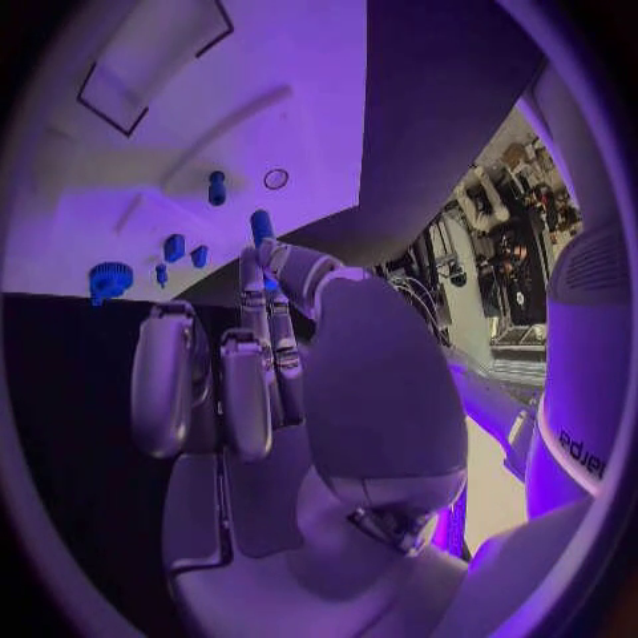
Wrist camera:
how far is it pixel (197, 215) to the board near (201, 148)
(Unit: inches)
I'd say 2.6 in.
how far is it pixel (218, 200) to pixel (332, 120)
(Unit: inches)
I'd say 3.8 in.
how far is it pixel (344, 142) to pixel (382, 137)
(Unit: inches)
I'd say 1.5 in.
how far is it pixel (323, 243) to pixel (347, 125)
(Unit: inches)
I'd say 8.3 in.
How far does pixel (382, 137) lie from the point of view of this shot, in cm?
The depth is 12.8 cm.
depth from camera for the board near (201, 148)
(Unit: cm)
Approximately 8.4 cm.
